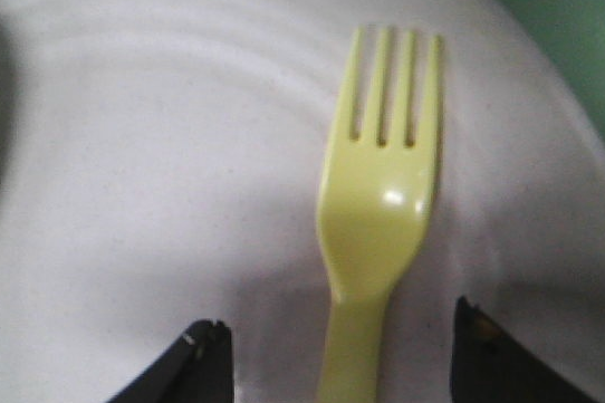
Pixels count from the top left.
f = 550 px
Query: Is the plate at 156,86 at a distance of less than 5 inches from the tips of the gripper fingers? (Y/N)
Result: Y.
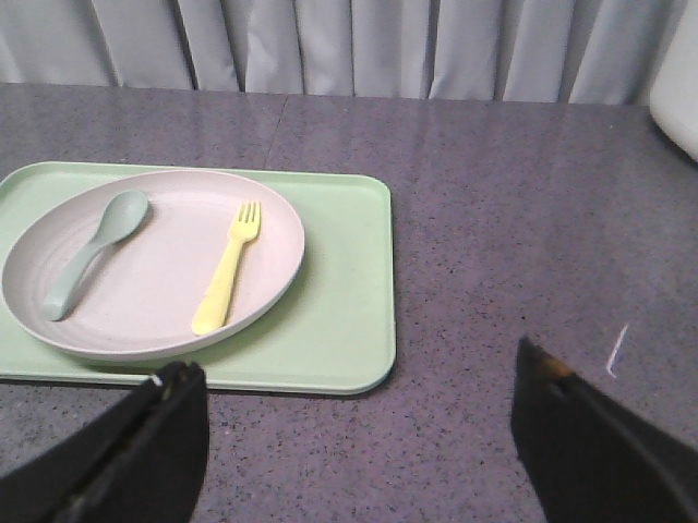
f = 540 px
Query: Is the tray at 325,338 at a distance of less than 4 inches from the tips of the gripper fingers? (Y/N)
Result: N.
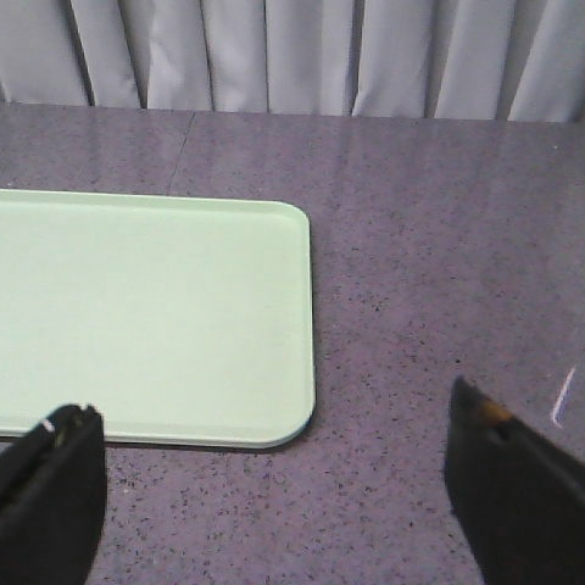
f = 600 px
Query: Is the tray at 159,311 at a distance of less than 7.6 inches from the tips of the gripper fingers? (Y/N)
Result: N.
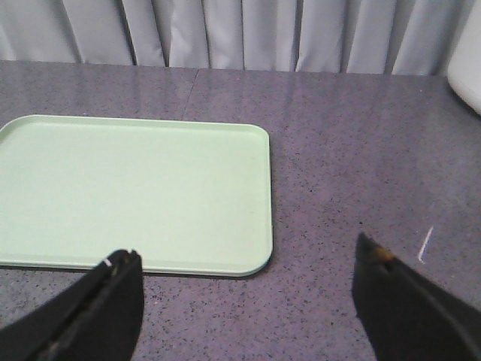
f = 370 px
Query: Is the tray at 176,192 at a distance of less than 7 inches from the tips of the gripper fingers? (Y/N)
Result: N.
